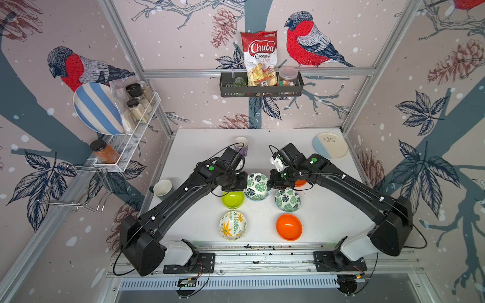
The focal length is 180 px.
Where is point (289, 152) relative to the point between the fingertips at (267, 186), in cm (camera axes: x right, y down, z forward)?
5.3, -14.6, -16.7
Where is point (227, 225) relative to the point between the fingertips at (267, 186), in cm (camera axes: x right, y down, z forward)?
-17.6, 19.1, 6.3
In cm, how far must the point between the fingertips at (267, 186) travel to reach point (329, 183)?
29.9
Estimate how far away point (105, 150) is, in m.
0.618
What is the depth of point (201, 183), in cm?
50.0
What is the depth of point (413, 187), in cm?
76.4
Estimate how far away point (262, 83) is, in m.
0.849
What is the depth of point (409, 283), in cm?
71.0
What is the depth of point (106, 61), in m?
0.736
